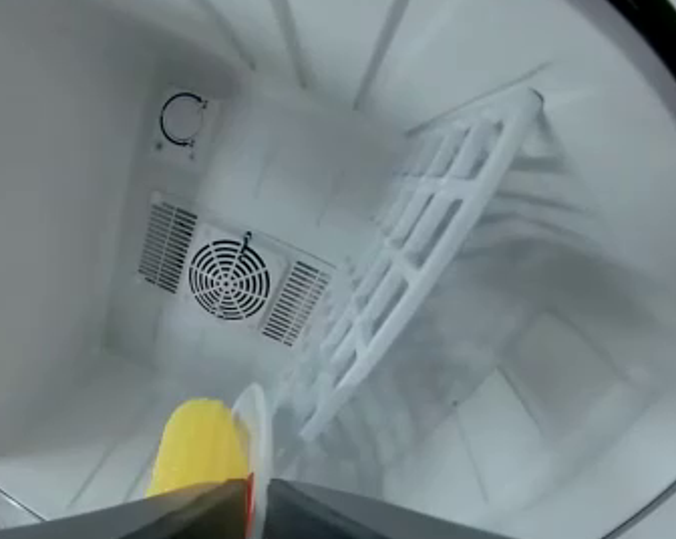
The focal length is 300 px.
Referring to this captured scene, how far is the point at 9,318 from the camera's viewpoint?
0.14 meters

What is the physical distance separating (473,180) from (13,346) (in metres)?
0.32

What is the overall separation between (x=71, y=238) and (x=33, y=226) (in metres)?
0.05

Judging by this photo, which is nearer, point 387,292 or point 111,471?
point 387,292

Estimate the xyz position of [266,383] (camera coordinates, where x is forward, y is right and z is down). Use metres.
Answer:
(0.322, -0.078, 0.129)

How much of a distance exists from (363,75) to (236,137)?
0.14 m

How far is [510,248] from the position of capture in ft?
0.92

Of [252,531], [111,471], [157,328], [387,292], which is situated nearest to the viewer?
[252,531]

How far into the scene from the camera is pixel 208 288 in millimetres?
280

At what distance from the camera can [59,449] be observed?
0.17m

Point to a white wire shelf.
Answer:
(425, 246)

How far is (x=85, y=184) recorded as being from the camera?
0.19 m

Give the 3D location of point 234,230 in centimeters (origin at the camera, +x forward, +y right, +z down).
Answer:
(26.7, -9.2, -3.8)

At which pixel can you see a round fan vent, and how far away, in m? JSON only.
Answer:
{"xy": [226, 278], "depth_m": 0.276}

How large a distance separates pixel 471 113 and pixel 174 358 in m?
0.35

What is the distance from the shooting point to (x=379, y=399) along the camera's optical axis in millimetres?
328

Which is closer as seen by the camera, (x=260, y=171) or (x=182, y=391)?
(x=260, y=171)

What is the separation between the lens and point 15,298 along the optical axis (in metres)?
0.15

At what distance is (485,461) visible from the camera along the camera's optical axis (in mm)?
215
